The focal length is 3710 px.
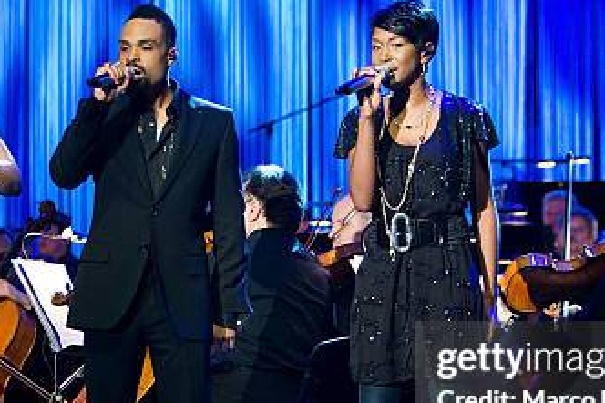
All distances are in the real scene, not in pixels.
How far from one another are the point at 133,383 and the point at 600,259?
3.06 m

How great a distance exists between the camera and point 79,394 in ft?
44.1

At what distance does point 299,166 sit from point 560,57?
1.93m

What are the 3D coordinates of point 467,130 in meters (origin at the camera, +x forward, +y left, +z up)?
(10.53, -0.47, 0.20)

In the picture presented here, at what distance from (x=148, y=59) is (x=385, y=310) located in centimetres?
101

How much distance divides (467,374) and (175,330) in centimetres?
189

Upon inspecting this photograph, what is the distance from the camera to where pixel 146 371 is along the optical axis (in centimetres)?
1239

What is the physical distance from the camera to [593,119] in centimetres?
2525

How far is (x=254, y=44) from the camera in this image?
1000 inches

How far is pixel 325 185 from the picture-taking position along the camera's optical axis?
25.1m

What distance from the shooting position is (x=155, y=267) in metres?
9.64

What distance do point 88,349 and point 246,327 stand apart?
8.75 ft

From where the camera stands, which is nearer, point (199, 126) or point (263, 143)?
point (199, 126)

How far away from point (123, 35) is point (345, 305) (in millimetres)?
3925

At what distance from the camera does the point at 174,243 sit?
967 cm

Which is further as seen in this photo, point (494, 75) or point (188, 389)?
point (494, 75)

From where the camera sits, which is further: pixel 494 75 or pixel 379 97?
pixel 494 75

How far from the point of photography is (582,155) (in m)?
25.0

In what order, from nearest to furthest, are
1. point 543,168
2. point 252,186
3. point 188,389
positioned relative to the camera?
point 188,389
point 252,186
point 543,168

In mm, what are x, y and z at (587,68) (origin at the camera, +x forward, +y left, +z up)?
(25274, -1944, 907)

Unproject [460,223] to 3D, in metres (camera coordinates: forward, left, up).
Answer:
(10.35, -0.44, -0.06)

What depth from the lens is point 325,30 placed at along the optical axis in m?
25.4

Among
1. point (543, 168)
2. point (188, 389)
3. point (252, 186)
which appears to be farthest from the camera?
point (543, 168)
